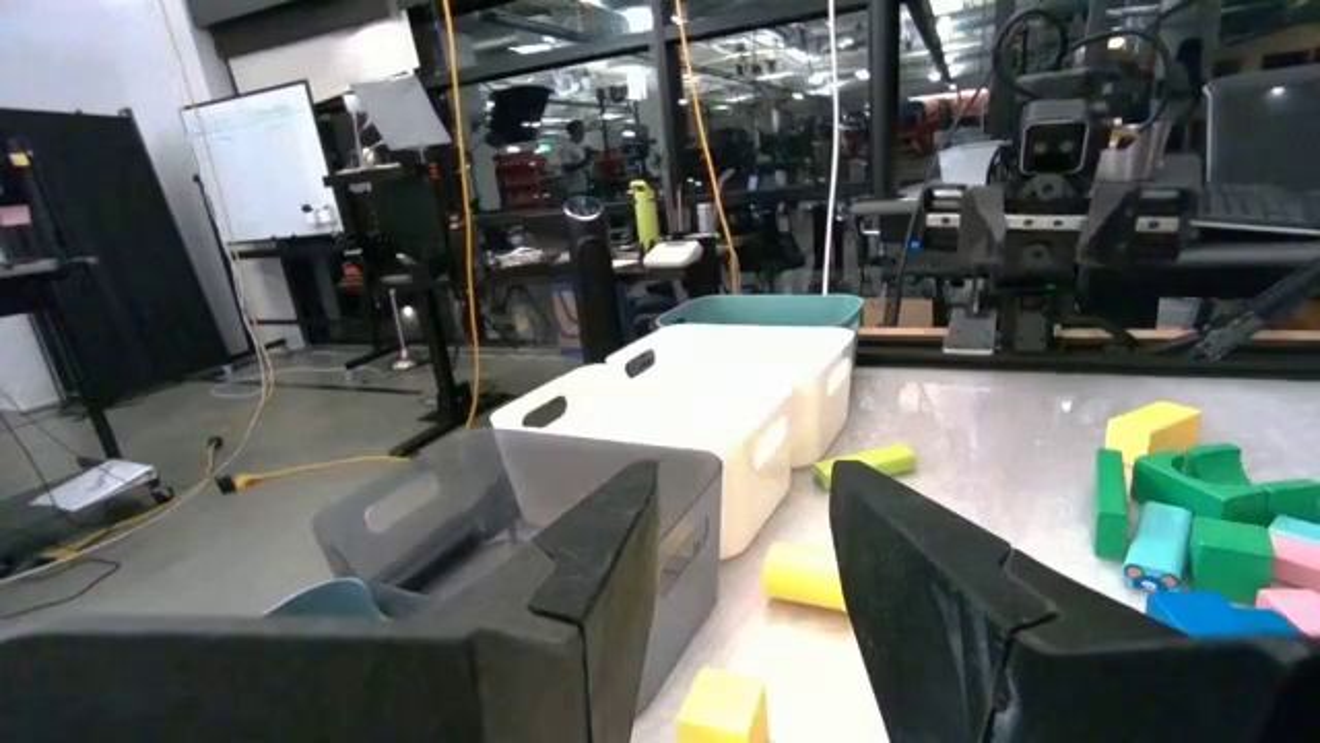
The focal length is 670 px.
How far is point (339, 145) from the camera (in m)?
3.971
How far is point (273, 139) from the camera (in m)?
3.895
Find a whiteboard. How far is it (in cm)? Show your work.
Location: (267, 159)
Edges: (244, 96), (279, 238)
Size in pixels = sqrt((279 - 244)^2 + (238 - 96)^2) = 146 px
Real size ≈ 82.3 cm
Depth = focal length * real size / size in pixels = 670 * 82.3 / 146 = 377.7 cm
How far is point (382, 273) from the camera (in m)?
2.564
